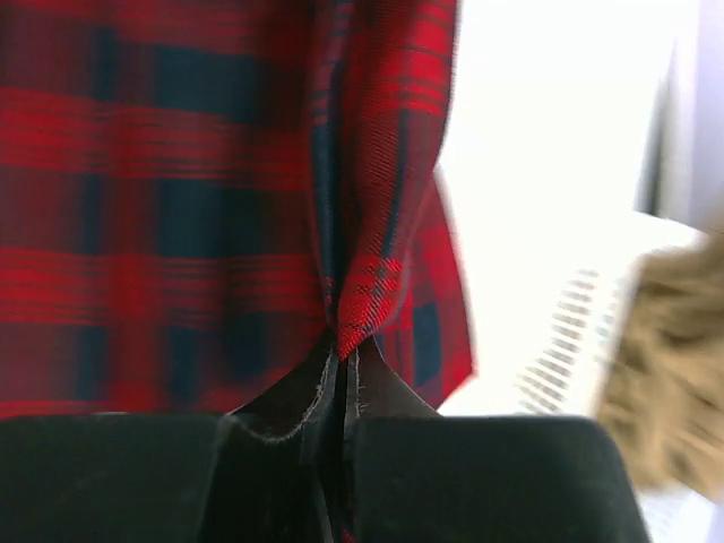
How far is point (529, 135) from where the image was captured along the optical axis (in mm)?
411

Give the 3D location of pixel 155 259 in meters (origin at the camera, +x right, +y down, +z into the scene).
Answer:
(-0.123, -0.009, 0.262)

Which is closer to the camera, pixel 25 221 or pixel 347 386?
pixel 347 386

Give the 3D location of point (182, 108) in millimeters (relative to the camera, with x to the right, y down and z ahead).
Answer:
(-107, -98, 261)

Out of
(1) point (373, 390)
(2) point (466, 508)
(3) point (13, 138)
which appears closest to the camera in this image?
(2) point (466, 508)

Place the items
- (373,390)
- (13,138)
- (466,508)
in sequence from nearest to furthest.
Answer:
(466,508), (373,390), (13,138)

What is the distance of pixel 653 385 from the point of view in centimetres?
42.3

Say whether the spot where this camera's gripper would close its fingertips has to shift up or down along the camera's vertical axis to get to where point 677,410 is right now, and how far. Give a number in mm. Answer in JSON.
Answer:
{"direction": "down", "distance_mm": 116}

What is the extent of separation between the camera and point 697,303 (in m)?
0.396

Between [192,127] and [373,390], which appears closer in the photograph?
[373,390]

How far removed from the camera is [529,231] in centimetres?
43.0

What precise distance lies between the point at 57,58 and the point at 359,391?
0.886ft

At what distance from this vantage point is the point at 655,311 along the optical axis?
42.4 centimetres

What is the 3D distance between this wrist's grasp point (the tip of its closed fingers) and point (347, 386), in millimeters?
56

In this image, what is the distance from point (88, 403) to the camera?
25.2cm

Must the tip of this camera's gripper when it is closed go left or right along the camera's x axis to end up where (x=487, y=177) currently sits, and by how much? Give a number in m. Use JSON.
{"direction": "right", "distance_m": 0.114}

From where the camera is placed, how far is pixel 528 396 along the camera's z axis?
37.6 centimetres

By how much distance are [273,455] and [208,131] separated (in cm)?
25.8

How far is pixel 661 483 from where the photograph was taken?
0.479m

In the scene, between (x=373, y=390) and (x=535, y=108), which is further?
(x=535, y=108)

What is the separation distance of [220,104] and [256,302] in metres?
0.121

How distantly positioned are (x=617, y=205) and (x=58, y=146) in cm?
50.4

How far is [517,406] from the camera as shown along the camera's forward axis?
39.0 centimetres

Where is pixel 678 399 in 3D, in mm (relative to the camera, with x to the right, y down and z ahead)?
(316, 126, 445)

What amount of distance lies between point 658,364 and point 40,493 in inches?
20.16

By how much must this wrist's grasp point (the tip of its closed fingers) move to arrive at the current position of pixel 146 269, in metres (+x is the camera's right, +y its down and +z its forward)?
(-0.123, -0.022, 0.113)

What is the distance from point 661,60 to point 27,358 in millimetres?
622
